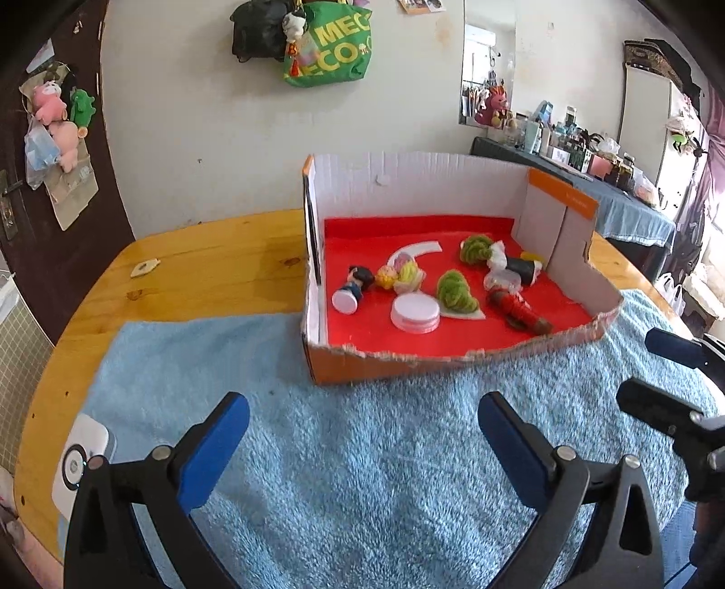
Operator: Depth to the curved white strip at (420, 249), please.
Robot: It's roughly 31 centimeters from the lens.
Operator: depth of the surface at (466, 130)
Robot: Maybe 108 centimeters.
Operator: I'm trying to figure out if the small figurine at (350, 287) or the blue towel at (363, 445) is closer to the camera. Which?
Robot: Should be the blue towel.
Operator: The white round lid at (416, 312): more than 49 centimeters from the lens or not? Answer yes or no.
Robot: No
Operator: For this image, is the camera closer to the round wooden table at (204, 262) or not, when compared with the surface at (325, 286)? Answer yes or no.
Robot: No
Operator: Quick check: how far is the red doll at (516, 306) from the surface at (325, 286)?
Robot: Looks like 18 centimeters.
